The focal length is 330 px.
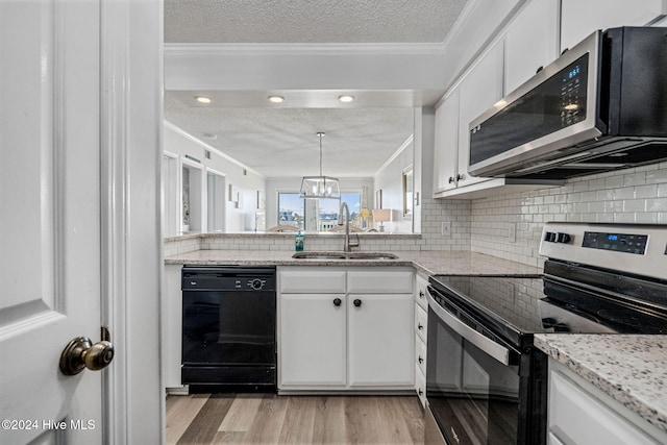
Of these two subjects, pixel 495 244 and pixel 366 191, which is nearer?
pixel 495 244

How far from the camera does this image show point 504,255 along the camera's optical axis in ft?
6.93

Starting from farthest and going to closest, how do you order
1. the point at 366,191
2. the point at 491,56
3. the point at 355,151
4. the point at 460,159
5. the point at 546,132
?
the point at 366,191 → the point at 355,151 → the point at 460,159 → the point at 491,56 → the point at 546,132

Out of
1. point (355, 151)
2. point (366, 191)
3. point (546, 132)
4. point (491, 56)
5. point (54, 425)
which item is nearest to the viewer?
point (54, 425)

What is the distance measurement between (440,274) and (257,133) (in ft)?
12.5

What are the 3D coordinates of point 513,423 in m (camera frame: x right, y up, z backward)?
(0.43, -0.49, -0.79)

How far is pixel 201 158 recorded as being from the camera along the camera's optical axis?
5.14m

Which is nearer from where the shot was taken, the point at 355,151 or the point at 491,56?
the point at 491,56

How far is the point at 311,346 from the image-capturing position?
2074 millimetres

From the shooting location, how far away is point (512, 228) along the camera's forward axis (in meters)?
2.04

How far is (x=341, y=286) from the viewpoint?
6.80 feet

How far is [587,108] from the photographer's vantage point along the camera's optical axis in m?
0.85

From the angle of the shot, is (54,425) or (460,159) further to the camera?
(460,159)

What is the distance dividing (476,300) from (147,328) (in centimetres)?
96

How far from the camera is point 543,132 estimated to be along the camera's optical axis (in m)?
1.04

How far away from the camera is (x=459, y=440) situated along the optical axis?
1.11m

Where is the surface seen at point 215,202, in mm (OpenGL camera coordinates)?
(-2228, 373, -6188)

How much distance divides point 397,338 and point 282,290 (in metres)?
0.78

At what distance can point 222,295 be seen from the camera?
210cm

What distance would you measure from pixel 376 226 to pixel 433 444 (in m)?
5.99

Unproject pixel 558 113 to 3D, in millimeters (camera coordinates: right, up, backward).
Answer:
(668, 325, -977)

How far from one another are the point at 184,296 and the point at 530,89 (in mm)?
2114

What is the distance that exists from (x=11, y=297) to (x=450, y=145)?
222 centimetres
